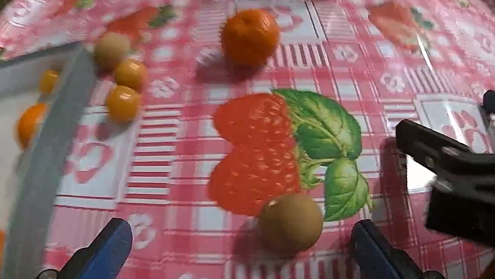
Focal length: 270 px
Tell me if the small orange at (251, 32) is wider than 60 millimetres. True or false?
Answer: false
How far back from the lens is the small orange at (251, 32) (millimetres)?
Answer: It's 155 millimetres away.
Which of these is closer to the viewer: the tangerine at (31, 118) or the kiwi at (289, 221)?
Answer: The nearer one is the kiwi.
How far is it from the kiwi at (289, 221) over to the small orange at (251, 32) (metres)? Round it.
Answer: Approximately 0.11 metres.
